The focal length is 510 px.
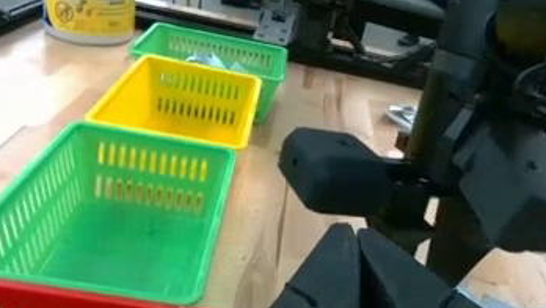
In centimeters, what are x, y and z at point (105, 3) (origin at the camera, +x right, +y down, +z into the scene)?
(-20.6, -18.6, 65.0)

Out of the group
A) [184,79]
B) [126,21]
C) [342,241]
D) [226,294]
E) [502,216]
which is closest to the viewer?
[342,241]

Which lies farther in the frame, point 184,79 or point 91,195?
point 184,79

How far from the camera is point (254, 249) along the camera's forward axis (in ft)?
1.291

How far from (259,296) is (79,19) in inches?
18.22

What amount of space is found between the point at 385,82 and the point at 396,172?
0.528 m

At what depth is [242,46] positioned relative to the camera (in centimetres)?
60.6

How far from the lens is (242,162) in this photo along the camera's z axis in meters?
0.496

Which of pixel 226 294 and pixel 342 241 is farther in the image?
pixel 226 294

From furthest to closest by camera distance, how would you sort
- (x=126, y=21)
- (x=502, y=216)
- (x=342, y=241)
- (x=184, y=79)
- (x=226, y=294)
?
(x=126, y=21) > (x=184, y=79) > (x=226, y=294) > (x=502, y=216) > (x=342, y=241)

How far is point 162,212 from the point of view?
400 millimetres

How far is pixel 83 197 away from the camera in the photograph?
0.393 m

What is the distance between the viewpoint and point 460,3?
0.785 feet

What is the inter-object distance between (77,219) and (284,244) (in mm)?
155

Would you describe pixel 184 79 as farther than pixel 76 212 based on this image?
Yes

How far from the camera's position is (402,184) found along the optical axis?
0.261 m

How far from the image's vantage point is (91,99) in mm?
561

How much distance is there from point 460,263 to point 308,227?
169mm

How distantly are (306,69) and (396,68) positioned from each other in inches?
5.90

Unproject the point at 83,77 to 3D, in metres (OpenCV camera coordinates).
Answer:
(-0.212, -0.086, 0.591)

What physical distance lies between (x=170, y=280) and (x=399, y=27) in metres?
0.806

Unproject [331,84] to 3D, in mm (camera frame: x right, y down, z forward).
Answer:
(83, -97, 709)

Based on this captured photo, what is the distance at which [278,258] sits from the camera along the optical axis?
0.388 meters
